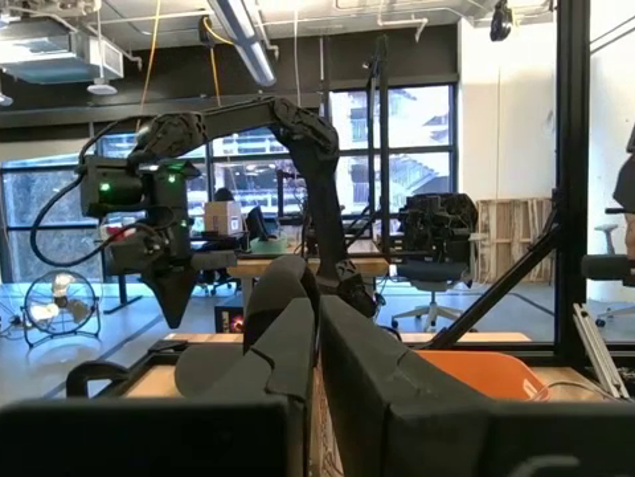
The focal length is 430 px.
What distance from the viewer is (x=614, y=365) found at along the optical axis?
2.202 feet

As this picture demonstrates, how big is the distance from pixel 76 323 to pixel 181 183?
11.786ft

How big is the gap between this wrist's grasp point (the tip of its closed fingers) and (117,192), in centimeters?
46.0

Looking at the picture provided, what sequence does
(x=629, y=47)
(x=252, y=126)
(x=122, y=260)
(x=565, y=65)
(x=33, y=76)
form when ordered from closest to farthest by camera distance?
(x=122, y=260) → (x=252, y=126) → (x=565, y=65) → (x=629, y=47) → (x=33, y=76)

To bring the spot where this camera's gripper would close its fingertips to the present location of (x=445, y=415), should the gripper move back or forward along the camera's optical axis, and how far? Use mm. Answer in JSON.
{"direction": "back", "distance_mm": 64}

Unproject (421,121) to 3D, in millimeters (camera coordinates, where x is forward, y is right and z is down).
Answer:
(4711, 1098, -1254)

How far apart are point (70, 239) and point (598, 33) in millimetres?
5694

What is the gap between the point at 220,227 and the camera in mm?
3698

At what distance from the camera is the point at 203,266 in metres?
0.52

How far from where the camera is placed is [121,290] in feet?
14.70

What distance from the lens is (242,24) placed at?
2.97 m

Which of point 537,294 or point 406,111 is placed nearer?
point 537,294

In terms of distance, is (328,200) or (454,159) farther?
(454,159)

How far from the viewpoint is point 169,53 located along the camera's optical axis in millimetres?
4651

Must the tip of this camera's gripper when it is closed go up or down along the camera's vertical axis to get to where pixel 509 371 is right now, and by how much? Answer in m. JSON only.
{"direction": "down", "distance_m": 0.154}

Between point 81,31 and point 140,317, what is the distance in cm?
294.1

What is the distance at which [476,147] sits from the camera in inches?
177.03

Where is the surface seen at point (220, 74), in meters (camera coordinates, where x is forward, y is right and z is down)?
(4.619, -1.072, -1.790)

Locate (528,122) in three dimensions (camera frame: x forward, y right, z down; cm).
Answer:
(438.4, 205.3, -113.4)

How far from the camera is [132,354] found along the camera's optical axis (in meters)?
3.09

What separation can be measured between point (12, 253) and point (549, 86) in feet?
20.01

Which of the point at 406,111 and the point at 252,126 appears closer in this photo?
the point at 252,126

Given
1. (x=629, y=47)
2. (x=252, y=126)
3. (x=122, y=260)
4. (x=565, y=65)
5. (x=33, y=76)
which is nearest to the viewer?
(x=122, y=260)

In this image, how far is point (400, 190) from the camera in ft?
15.71

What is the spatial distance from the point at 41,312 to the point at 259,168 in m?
2.54

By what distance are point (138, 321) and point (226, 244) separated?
1168mm

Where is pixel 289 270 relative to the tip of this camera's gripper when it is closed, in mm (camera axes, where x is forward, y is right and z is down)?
(220, -23, 5)
